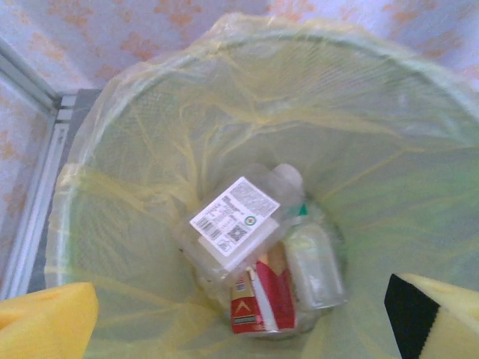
Q: Which side should I shove the bin at (376,125) from, right or left, so it slides out of the frame across the closer side edge?
A: left
Q: If this photo were rotated 180 degrees, would the bin at (376,125) end up left of centre?
A: yes
